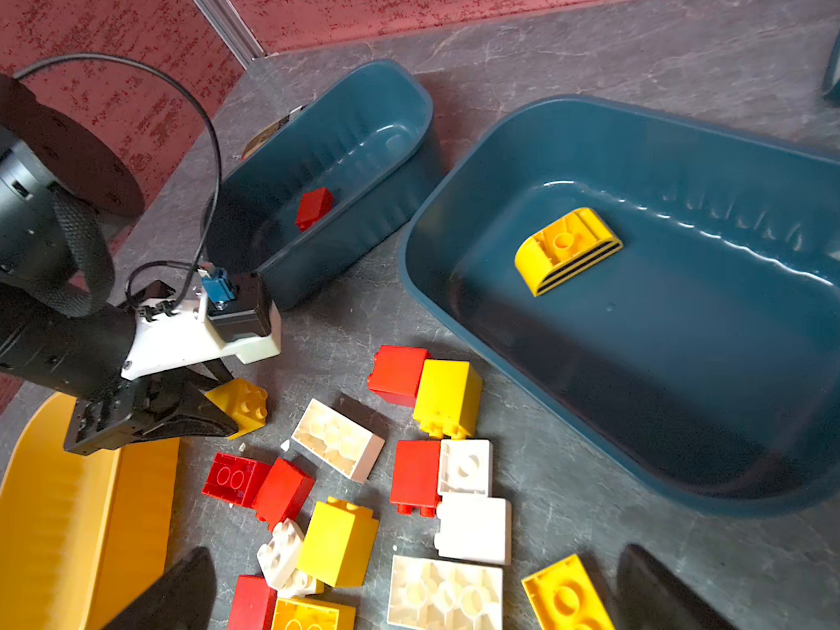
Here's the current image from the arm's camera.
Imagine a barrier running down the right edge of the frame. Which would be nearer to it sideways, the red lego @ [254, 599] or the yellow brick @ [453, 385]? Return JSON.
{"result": "the yellow brick"}

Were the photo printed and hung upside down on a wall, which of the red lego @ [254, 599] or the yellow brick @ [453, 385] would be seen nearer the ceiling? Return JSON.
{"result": "the red lego"}

